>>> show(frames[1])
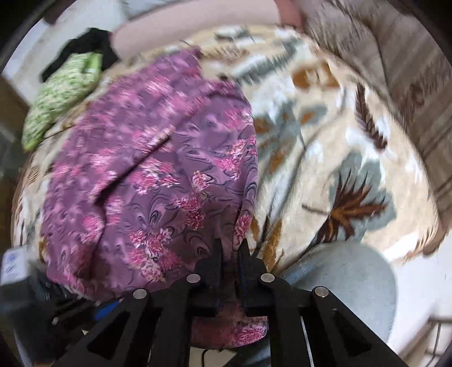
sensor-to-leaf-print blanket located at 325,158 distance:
176 millimetres
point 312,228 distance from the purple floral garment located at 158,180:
184 millimetres
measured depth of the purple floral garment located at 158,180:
196 millimetres
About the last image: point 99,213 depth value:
196 millimetres
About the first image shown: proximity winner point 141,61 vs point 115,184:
point 115,184
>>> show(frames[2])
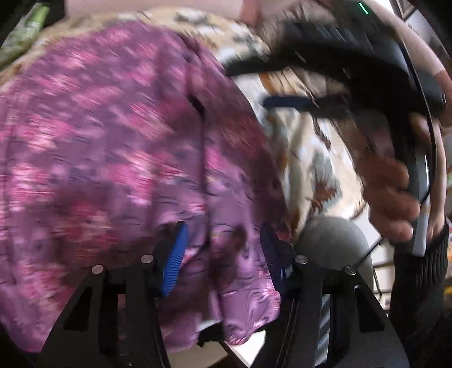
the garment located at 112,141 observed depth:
151 millimetres
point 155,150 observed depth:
167 millimetres
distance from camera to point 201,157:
149 millimetres
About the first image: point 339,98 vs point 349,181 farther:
point 339,98
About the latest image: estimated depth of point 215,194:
136 millimetres
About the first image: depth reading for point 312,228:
169 millimetres
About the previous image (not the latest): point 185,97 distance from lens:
231 millimetres
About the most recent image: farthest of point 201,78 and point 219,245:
point 201,78
